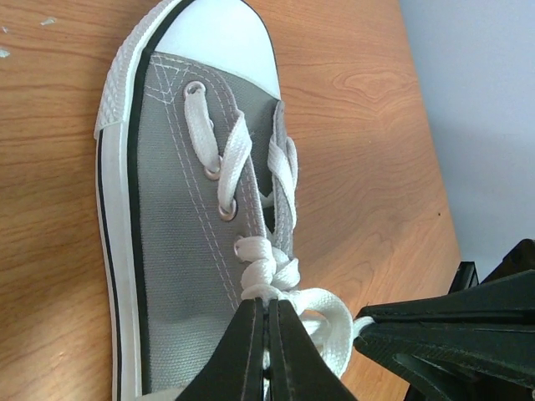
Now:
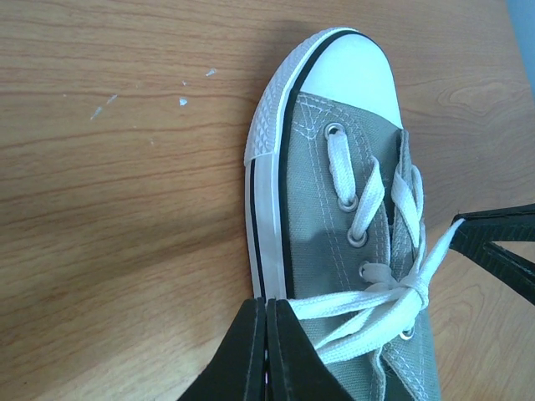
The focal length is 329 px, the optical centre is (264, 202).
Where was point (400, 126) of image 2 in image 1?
[278, 96]
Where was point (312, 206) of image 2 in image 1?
[171, 183]
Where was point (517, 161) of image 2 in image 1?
[405, 146]
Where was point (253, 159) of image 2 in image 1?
[101, 130]
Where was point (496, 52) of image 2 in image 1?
[388, 44]
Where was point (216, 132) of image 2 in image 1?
[56, 96]
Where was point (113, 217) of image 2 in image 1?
out of view
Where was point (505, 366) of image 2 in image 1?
hidden
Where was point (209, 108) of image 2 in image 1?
[45, 65]
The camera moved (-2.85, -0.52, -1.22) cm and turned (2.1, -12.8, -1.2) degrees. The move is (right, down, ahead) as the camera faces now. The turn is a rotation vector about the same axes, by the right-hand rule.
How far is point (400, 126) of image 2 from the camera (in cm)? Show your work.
Same point in image 1: (278, 96)
Lens distortion: small
Without the rotation = (278, 96) rotated by (-2.1, 12.8, 1.2) degrees = (355, 107)
Shift in x = 355 - 400 = -45 px
Pixels from centre = 355 - 264 = 91 px
Depth = (focal length * move right - pixels from centre * move ahead) / shift = (329 * (-2.85) - 91 * (-1.22)) / (-45) = (-937.65 - (-111.02)) / (-45) = -826.63 / (-45) = 18.4 cm
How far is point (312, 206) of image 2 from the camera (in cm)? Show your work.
Same point in image 1: (171, 183)
Lens distortion: small
Without the rotation = (171, 183) rotated by (-2.1, 12.8, 1.2) degrees = (247, 194)
Shift in x = 247 - 312 = -65 px
Pixels from centre = 247 - 264 = -17 px
Depth = (focal length * move right - pixels from centre * move ahead) / shift = (329 * (-2.85) - (-17) * (-1.22)) / (-65) = (-937.65 - 20.74) / (-65) = -958.39 / (-65) = 14.7 cm
